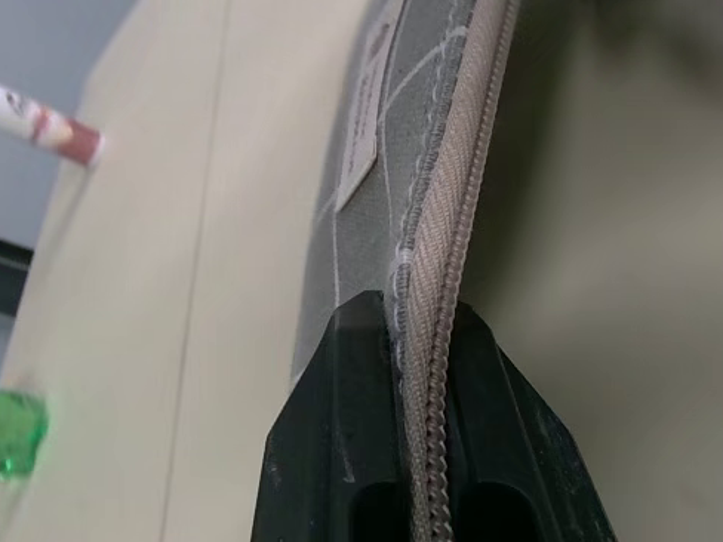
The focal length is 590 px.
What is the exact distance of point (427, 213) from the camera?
0.247 ft

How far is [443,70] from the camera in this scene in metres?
0.090

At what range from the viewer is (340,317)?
77 millimetres

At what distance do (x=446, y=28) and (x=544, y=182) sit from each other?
0.213 feet

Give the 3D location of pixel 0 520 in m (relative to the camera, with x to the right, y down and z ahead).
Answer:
(-0.262, 0.182, 0.416)

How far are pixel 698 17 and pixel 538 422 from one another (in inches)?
4.43

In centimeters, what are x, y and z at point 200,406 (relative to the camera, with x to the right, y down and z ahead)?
(-7.0, 5.9, 25.4)

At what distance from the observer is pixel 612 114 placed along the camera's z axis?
14.2cm

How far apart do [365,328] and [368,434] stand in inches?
0.63

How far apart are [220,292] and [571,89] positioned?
0.602 feet

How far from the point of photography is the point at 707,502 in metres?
0.102

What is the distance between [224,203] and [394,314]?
0.822 feet

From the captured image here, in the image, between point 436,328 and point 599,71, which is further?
point 599,71

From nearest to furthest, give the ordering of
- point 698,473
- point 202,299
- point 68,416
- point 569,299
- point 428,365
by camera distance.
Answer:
point 428,365
point 698,473
point 569,299
point 202,299
point 68,416

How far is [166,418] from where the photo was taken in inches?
10.83

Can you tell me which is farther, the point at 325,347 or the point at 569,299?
the point at 569,299

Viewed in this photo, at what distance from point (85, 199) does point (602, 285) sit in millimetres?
537

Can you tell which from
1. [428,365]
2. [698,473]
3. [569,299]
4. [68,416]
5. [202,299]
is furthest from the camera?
[68,416]

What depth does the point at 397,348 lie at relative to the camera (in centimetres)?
7.1

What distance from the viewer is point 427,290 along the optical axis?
0.072m

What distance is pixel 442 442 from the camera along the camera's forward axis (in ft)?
0.213

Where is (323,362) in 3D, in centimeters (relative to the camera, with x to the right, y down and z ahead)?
(-0.5, 1.1, 7.2)
